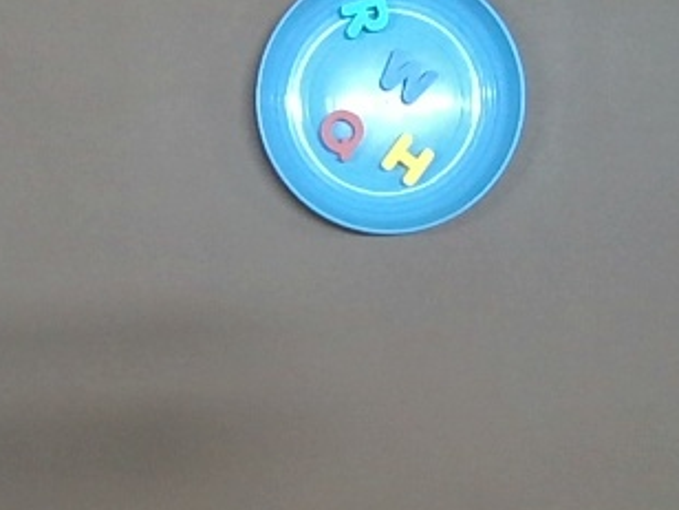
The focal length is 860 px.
[INFO] estimated depth of pixel column 347, row 177: 65.0 centimeters.
[INFO] depth at pixel column 483, row 444: 68.1 centimeters.
[INFO] pixel column 151, row 43 distance from lens: 63.6 centimeters.
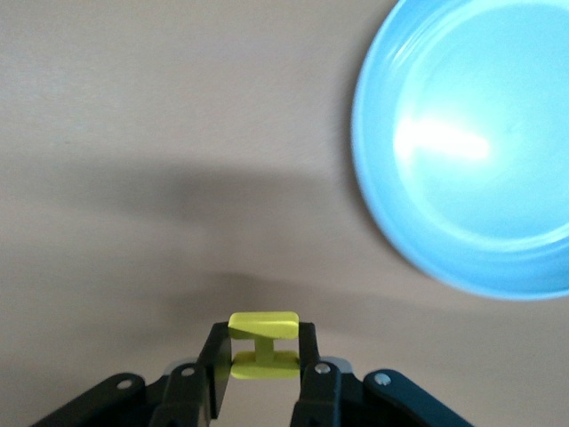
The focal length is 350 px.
[INFO] estimated depth of pixel column 196, row 175: 22.1 centimeters.
[INFO] depth at pixel column 430, row 152: 20.6 centimeters.
[INFO] pixel column 227, row 83 distance from lens: 21.2 centimeters.
